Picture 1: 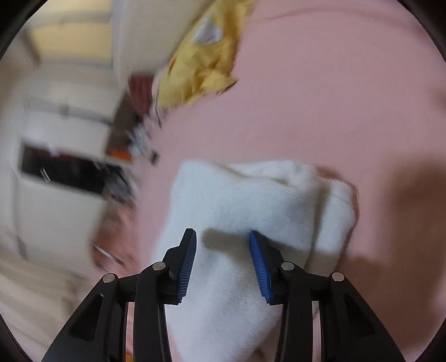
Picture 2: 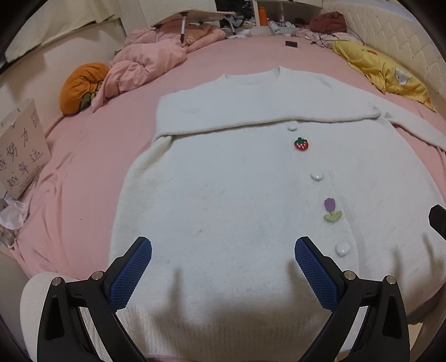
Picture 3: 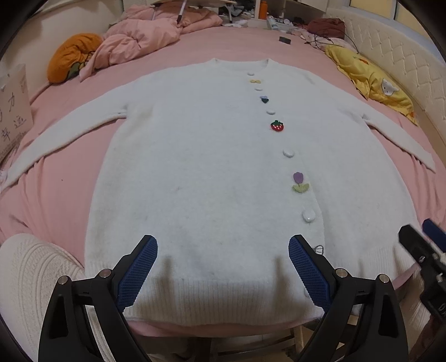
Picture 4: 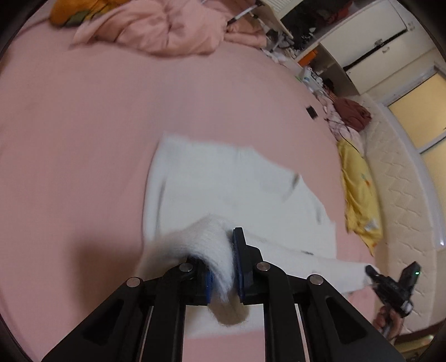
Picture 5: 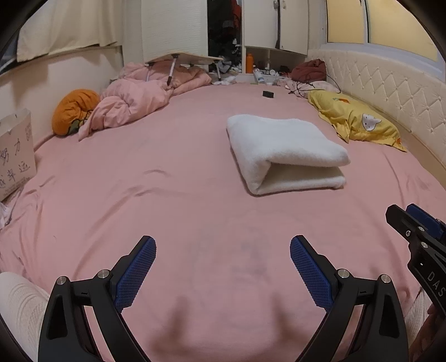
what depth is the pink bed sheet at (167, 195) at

Its depth is about 299 mm.

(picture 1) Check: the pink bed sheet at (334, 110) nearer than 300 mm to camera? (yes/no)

Yes.

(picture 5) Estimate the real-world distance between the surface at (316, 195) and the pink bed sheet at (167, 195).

Best guess: 275 mm.

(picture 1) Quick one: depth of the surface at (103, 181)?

Depth: 1301 mm.

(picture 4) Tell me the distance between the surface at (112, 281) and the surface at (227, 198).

Just about 203 mm.

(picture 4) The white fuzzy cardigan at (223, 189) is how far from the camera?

The depth is 270 mm.

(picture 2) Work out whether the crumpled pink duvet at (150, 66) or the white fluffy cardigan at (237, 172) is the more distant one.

The crumpled pink duvet is deeper.

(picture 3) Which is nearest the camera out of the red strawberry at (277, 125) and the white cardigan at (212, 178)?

The white cardigan sits closer.

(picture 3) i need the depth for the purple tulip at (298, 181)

I'd say 188 mm.

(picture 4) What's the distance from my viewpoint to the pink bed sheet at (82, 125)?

Looks like 186 mm.

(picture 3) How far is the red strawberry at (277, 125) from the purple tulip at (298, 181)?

Estimated: 99 mm.

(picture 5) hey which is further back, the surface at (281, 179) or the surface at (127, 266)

I think the surface at (281, 179).

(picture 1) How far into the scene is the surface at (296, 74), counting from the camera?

Estimated at 192 mm.

